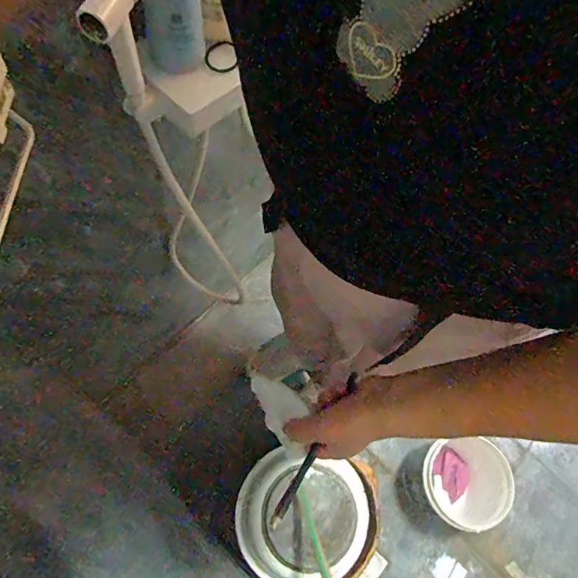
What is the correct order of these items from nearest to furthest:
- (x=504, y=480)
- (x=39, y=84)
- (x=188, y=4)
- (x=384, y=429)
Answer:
(x=384, y=429)
(x=39, y=84)
(x=188, y=4)
(x=504, y=480)

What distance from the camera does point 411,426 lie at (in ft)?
1.301

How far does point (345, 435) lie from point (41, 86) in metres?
0.490

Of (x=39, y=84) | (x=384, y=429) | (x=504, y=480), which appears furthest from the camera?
(x=504, y=480)

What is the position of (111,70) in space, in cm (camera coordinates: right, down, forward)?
(-21.5, -26.4, 54.0)

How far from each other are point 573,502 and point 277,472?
1.202 m

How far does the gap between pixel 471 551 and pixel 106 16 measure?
70.11 inches

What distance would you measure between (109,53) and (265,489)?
3.307 feet

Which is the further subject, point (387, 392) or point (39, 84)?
point (39, 84)

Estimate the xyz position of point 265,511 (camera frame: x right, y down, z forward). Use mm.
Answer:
(-58, 557, 1099)

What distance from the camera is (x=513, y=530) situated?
1528 mm

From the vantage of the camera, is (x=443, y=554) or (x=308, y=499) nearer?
(x=308, y=499)

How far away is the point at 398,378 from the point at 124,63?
48.7cm

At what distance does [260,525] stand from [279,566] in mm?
129

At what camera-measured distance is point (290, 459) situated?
1.152 metres

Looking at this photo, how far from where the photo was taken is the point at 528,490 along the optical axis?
63.48 inches

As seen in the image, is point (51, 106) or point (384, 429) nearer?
point (384, 429)

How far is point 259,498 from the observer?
44.67 inches

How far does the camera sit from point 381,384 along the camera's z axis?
1.390 ft

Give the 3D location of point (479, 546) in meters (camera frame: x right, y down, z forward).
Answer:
(0.663, 0.896, 1.499)

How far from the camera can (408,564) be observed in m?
1.472

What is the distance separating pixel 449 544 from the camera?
1496mm

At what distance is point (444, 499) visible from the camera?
1.528 meters
